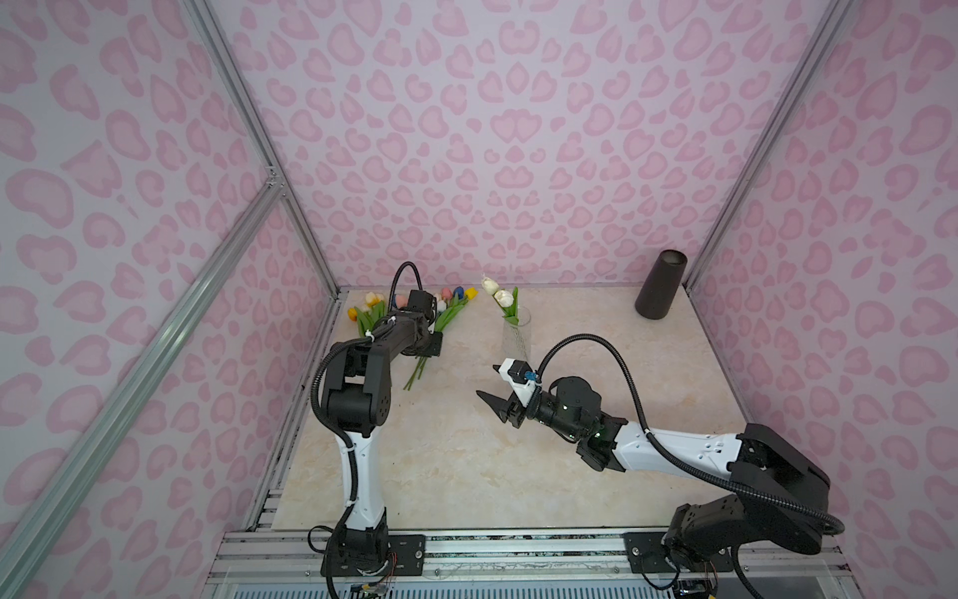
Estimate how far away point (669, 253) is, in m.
1.027
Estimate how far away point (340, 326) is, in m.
1.138
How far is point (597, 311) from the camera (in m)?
1.181
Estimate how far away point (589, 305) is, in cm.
119.3
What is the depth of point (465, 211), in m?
1.051
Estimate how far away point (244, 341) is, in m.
0.852
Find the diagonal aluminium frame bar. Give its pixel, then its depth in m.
(223, 252), 0.746 m
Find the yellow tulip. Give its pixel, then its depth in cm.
(469, 295), 117.6 cm
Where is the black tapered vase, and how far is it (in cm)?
(656, 295), 110.0 cm
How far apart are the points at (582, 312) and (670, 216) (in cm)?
37.2
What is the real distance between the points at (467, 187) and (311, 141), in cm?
38.9
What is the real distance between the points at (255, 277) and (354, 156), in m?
0.378
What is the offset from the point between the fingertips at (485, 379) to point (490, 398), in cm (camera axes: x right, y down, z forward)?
1.0, 2.7, -5.1
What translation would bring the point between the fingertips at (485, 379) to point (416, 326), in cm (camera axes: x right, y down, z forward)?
-14.5, -10.6, 2.9
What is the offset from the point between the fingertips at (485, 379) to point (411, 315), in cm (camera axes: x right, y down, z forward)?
-15.5, -12.9, 3.1
